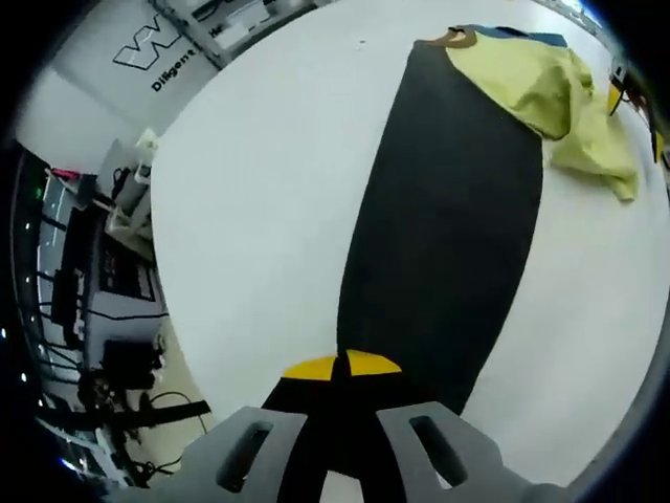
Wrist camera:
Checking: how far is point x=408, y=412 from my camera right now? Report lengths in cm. Point x=408, y=412 sits about 5.4 centimeters away.
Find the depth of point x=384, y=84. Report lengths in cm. Estimated at 19.2 centimeters.
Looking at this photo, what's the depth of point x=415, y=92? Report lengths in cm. Point x=415, y=92 sits about 16.9 centimeters away.
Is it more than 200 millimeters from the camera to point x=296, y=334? No.
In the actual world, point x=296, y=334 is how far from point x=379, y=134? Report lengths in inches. Around 6.9 inches, point to point.
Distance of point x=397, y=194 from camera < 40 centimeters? Yes.
